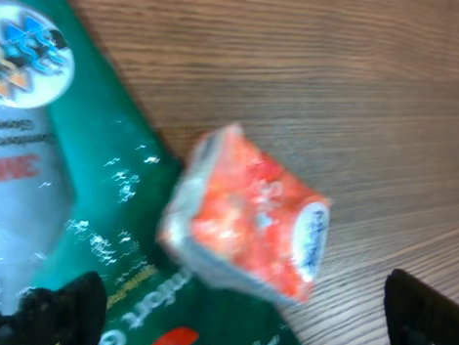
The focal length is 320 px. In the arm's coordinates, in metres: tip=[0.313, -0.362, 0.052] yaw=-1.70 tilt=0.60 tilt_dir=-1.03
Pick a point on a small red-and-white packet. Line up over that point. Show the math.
Small red-and-white packet: pixel (248, 232)
Where the gripper would land: (213, 261)
Error right in the picture ≈ 0.016 m
Error up in the picture ≈ 0.009 m
Picture right, in the arm's axes = (cos(yaw), sin(yaw)) = (cos(-1.70), sin(-1.70)) = (-0.129, -0.992)
Picture up, in the arm's axes = (-sin(yaw), cos(yaw)) = (0.992, -0.129)
Move = error right * picture right + error up * picture up = 0.016 * (-0.129, -0.992) + 0.009 * (0.992, -0.129) = (0.007, -0.017) m
Target = tip + move = (0.313, -0.362) + (0.007, -0.017) = (0.320, -0.379) m
Length of the move = sqrt(0.007^2 + (-0.017)^2) = 0.018 m
Already lined up (within 0.02 m)? 0.018 < 0.02, so yes
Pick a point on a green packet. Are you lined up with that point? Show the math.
Green packet: pixel (80, 243)
Where the gripper would land: (213, 261)
Error right in the picture ≈ -0.043 m
Error up in the picture ≈ 0.005 m
Picture right, in the arm's axes = (cos(yaw), sin(yaw)) = (cos(-1.70), sin(-1.70)) = (-0.129, -0.992)
Picture up, in the arm's axes = (-sin(yaw), cos(yaw)) = (0.992, -0.129)
Move = error right * picture right + error up * picture up = -0.043 * (-0.129, -0.992) + 0.005 * (0.992, -0.129) = (0.011, 0.042) m
Target = tip + move = (0.313, -0.362) + (0.011, 0.042) = (0.324, -0.320) m
Length of the move = sqrt(0.011^2 + 0.042^2) = 0.043 m
Lined up (within 0.02 m)? 0.043 >= 0.02, so no
